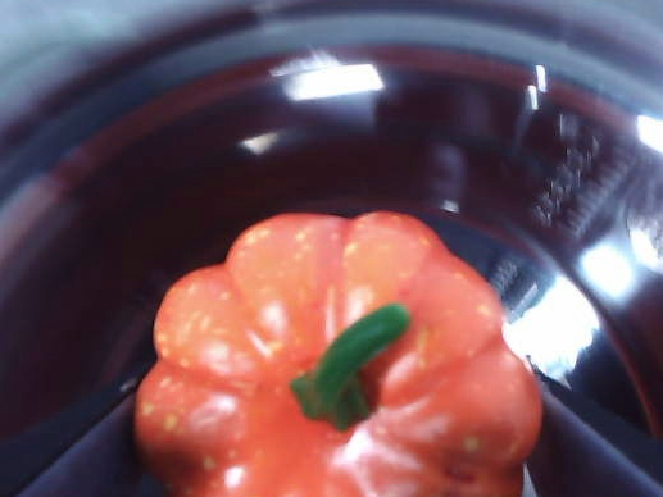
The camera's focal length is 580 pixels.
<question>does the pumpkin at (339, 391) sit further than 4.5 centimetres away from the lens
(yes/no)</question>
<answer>Yes</answer>
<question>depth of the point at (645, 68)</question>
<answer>Its depth is about 16.4 centimetres.</answer>
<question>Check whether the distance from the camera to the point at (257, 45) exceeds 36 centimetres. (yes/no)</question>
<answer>No</answer>
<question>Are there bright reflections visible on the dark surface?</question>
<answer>Yes, there are several.</answer>
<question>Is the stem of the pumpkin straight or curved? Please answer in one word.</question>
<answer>Curved</answer>
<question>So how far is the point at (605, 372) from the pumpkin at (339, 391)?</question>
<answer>It comes to 15.1 centimetres.</answer>
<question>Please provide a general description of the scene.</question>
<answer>An orange-red toy pumpkin with a green stem and small yellow speckles occupies the lower centre of the view. Behind it is a dark, glossy, reddish-brown round surface that resembles the inside of a bowl or dish. Bright reflections of light appear on that surface, and the image is somewhat blurry.</answer>
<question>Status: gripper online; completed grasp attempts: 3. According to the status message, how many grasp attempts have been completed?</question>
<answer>The status message reports 3 completed grasp attempts.</answer>
